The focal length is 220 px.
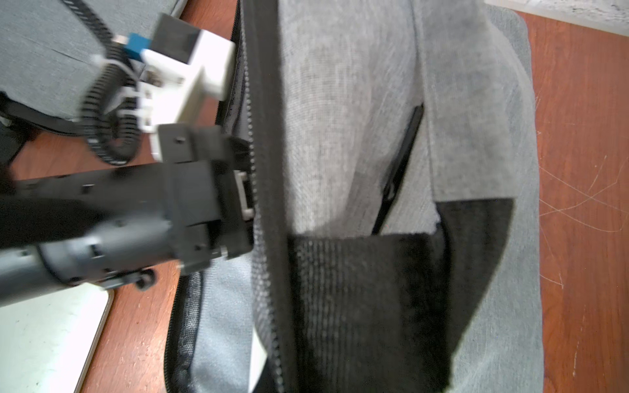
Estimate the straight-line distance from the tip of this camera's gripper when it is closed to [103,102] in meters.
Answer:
0.157

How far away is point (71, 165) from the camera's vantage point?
0.806 ft

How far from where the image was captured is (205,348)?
211mm

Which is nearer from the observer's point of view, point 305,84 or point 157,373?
point 305,84

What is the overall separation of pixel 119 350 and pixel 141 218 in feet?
0.652

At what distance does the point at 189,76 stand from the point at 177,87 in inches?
0.44

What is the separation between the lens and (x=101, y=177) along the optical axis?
0.105m

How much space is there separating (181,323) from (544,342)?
1.173 ft

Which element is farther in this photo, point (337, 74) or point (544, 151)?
point (544, 151)

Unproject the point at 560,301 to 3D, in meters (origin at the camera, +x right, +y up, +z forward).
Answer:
(0.258, -0.101, 0.225)

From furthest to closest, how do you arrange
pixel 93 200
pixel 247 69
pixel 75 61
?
pixel 75 61, pixel 93 200, pixel 247 69

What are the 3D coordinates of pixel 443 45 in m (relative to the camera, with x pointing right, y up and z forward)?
(0.049, 0.050, 0.079)

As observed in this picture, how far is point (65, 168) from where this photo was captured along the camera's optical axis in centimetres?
24.5

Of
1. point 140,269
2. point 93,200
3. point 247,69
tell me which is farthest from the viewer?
point 140,269

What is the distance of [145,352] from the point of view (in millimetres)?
216

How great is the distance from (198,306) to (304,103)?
0.222 meters

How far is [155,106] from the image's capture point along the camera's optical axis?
5.62 inches

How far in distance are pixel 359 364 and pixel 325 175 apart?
0.050 metres

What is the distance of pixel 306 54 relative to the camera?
72 millimetres

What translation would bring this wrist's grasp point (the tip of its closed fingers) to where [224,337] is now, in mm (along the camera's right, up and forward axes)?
(-80, -77, 115)

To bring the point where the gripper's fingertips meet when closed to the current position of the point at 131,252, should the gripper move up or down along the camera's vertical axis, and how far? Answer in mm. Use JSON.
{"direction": "up", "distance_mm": 23}

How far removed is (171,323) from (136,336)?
0.039 m

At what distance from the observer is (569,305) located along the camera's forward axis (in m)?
0.224

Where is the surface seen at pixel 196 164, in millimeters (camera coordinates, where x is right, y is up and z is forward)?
(-53, 13, 104)

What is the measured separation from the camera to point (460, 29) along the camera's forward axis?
0.259ft

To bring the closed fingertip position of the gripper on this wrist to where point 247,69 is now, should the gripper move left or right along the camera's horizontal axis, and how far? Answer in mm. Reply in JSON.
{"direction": "left", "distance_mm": 19}

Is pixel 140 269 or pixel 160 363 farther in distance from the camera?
pixel 160 363
